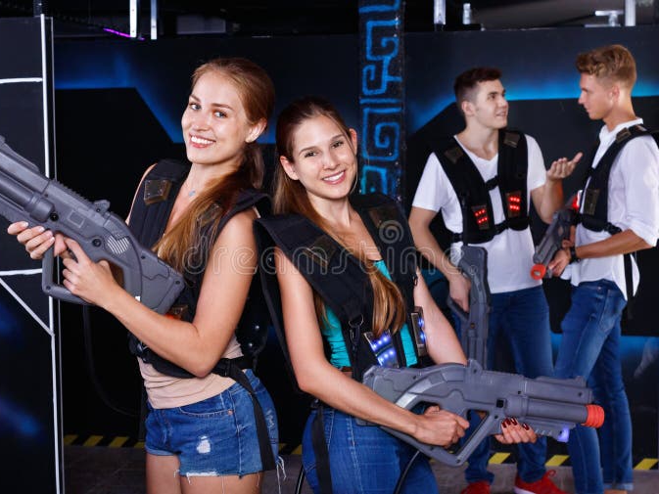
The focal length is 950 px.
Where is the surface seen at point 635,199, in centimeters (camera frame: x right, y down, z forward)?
(130, -20, 401)

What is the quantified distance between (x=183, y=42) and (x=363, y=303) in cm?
290

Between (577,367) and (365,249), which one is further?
(577,367)

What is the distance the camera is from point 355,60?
464 centimetres

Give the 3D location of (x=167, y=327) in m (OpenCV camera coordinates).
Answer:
(-0.37, 0.18, 2.15)

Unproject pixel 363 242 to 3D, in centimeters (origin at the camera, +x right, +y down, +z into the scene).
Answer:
(9, -1, 238)

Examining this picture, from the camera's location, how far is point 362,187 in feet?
13.5

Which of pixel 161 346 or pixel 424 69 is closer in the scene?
pixel 161 346

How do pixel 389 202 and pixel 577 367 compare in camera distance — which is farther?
pixel 577 367

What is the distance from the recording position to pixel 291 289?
2.17m

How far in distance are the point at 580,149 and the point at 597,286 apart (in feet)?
2.41

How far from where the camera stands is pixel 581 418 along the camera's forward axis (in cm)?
240

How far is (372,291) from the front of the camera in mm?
2227

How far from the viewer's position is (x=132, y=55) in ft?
15.6

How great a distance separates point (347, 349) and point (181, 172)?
657mm

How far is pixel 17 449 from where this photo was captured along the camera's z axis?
11.0 ft

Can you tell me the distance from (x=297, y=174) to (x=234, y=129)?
194 millimetres

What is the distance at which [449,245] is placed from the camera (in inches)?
179

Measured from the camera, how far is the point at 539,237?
15.1ft

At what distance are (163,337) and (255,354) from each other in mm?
288

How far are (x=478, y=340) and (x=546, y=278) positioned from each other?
1.96 feet
